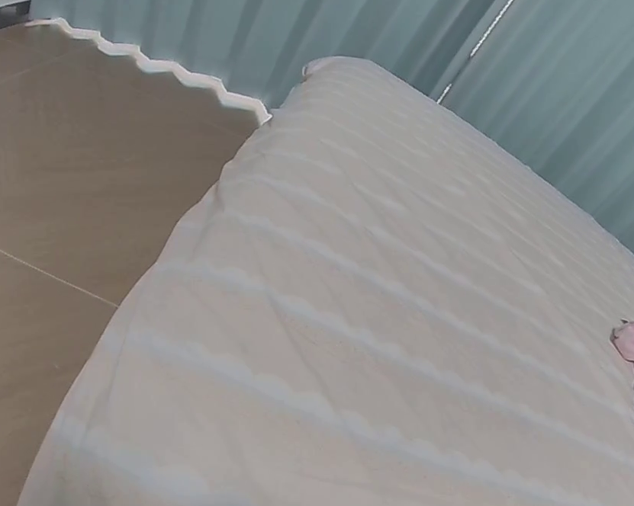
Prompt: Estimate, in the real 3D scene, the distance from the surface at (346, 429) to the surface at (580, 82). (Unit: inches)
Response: 58 inches

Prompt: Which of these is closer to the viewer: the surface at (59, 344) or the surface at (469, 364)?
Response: The surface at (469, 364)

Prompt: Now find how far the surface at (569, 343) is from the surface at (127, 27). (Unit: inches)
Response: 69 inches

